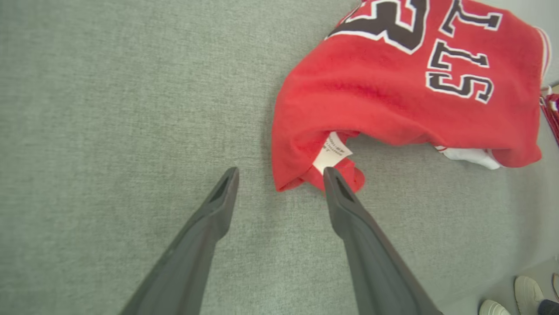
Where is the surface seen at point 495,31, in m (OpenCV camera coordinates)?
(0.173, -0.095, 0.158)

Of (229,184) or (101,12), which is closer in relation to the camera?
(229,184)

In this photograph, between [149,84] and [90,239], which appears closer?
[90,239]

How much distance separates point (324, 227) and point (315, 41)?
0.139 meters

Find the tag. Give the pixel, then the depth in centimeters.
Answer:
[333, 150], 12.4 centimeters

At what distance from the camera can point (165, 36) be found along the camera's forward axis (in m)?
0.127

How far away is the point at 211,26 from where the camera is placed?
5.50 inches

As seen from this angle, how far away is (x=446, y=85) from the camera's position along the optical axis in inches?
5.41

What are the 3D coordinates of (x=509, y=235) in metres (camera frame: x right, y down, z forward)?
(0.248, 0.091, 0.213)

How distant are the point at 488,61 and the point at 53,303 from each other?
1.018ft

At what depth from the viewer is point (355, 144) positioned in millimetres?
155

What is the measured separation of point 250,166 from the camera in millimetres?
125

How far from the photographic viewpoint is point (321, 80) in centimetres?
12.4

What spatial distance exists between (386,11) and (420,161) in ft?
0.390

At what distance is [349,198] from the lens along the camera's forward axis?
0.266 feet

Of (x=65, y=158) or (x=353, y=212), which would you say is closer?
(x=353, y=212)

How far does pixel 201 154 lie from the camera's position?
11.8 cm

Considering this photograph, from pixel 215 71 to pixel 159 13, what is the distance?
2.02 inches

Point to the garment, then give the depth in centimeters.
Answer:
(393, 88), 12.7 centimeters
